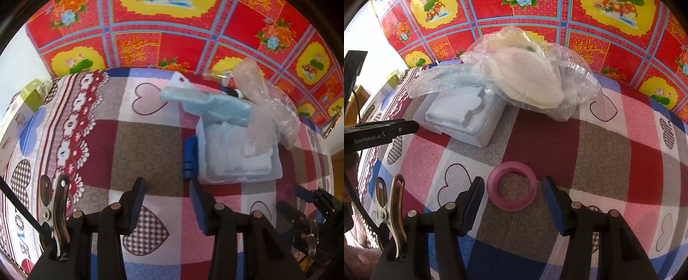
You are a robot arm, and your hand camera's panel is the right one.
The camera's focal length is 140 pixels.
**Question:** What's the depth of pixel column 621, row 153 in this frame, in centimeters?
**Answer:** About 12.4 cm.

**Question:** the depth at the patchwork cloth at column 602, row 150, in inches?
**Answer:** About 5.1 in.

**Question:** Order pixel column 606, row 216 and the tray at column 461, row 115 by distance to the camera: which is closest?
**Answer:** Pixel column 606, row 216.

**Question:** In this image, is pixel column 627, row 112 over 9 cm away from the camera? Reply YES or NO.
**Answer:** YES.

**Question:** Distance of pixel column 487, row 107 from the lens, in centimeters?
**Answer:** About 13.4 cm.

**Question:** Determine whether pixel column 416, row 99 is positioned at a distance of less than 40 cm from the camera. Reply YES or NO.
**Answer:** YES.

